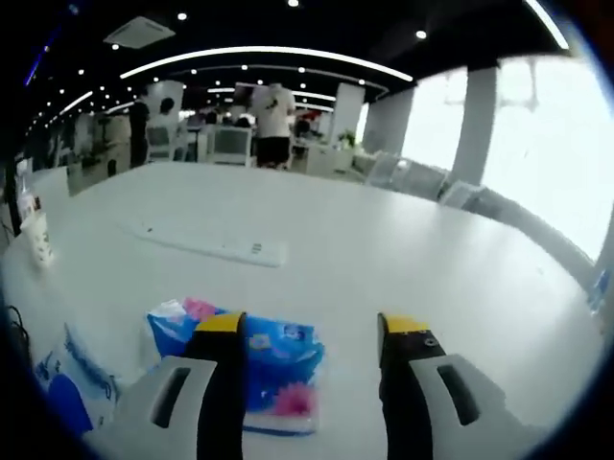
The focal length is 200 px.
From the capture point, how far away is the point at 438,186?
1.807 meters

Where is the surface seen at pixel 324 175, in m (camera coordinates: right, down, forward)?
(0.197, -0.729, 2.882)

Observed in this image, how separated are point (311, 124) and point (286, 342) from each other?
5.769 meters

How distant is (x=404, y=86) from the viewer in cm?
350.6

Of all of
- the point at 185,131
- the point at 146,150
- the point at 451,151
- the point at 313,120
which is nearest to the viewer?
the point at 146,150

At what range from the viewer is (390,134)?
13.790ft

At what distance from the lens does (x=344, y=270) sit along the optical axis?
0.277m

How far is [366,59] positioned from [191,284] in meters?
4.533

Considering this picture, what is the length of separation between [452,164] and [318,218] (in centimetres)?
288.0

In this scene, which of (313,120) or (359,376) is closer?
(359,376)

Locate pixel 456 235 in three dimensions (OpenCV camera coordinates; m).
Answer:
(0.430, 0.027, 0.493)

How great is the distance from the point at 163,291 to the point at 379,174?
91.58 inches

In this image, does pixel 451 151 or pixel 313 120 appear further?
pixel 313 120

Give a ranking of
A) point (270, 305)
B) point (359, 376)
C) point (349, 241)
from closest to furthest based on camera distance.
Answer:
point (359, 376) → point (270, 305) → point (349, 241)

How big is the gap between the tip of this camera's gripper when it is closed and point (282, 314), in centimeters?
8.2

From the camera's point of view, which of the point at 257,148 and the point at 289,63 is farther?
the point at 289,63

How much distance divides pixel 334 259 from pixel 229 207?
0.248m

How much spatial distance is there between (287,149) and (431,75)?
317.3cm

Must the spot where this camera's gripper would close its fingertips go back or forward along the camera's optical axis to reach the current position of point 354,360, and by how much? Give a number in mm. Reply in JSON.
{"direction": "forward", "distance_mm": 23}

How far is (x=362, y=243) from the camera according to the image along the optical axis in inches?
13.99

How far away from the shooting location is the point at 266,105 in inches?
80.21

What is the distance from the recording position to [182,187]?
1.579 feet

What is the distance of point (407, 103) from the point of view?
3469 millimetres

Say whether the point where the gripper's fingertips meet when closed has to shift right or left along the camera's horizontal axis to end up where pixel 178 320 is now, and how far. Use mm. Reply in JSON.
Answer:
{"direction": "left", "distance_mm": 107}

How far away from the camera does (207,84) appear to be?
164.89 inches

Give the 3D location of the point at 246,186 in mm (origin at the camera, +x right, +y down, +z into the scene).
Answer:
(-188, -115, 560)

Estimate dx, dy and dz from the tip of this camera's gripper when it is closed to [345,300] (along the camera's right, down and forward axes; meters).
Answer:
(0.029, 0.031, 0.095)
